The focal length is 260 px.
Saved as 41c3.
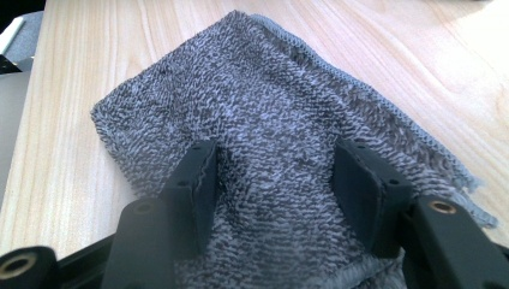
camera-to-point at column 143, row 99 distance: 14 centimeters
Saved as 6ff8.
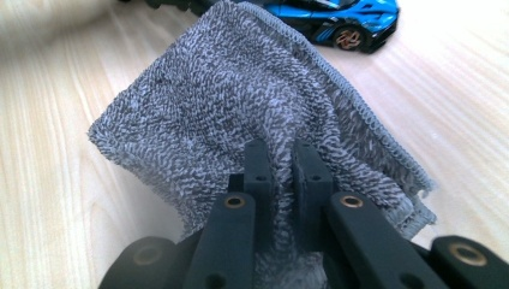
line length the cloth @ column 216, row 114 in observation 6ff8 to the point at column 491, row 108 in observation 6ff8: 18 centimeters
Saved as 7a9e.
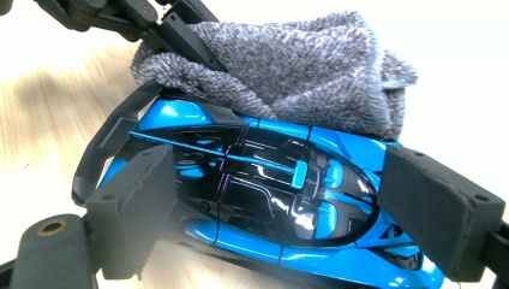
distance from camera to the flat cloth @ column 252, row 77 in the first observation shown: 14 centimeters
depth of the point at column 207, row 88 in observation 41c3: 14 centimeters
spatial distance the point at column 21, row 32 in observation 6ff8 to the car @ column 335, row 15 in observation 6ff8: 31 centimeters
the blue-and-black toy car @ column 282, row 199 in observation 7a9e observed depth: 9 centimeters
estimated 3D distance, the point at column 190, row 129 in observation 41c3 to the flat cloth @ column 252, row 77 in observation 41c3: 5 centimeters
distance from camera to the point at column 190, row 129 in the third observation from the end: 12 centimeters
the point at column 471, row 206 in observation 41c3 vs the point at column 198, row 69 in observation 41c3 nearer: the point at column 471, row 206 in observation 41c3
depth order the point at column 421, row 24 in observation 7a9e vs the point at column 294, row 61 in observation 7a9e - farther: the point at column 421, row 24 in observation 7a9e
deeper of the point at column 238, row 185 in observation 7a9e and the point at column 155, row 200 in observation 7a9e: the point at column 238, row 185 in observation 7a9e
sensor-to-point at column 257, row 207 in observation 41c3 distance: 9 centimeters
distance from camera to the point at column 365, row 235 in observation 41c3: 8 centimeters
